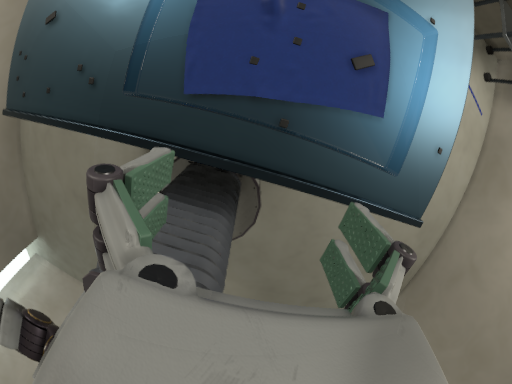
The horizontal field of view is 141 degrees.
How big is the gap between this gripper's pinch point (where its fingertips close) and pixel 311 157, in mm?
344

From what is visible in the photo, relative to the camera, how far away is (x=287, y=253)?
1.594m

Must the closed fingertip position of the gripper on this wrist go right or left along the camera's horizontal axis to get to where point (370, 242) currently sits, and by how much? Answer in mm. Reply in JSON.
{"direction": "right", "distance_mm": 60}

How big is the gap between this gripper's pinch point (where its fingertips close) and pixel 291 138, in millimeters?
328

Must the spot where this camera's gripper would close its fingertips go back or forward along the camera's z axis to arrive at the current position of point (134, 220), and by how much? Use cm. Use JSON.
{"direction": "back", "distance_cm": 7.9}

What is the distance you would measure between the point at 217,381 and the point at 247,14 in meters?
0.482

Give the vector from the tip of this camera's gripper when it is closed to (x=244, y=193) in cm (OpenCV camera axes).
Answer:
(-6.1, -0.5, 97.8)

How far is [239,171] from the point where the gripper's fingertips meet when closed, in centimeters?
30.9

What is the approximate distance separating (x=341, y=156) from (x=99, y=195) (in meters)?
0.458

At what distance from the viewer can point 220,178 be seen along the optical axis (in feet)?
2.987

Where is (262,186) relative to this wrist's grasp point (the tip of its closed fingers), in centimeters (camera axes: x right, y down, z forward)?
(4.3, -4.9, 124.0)

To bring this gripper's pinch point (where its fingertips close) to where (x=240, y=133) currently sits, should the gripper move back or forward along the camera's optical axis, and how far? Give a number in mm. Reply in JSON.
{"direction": "forward", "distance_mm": 290}

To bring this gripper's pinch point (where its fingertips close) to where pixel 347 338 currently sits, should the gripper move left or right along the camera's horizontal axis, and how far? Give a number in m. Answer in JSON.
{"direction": "right", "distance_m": 0.018}

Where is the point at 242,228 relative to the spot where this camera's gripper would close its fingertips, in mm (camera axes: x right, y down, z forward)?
(-79, 199, 1064)

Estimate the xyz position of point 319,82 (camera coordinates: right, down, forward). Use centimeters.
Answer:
(12.9, -22.3, 36.9)

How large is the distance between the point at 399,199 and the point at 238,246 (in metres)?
1.273

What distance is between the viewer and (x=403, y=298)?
1.821 m

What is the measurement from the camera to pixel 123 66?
1.139 ft

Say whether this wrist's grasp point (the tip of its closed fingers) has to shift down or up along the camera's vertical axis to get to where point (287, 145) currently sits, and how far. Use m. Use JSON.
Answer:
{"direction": "up", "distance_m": 0.111}

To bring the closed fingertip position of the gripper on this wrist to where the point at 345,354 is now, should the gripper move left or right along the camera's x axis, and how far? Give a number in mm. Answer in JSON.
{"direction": "right", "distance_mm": 16}
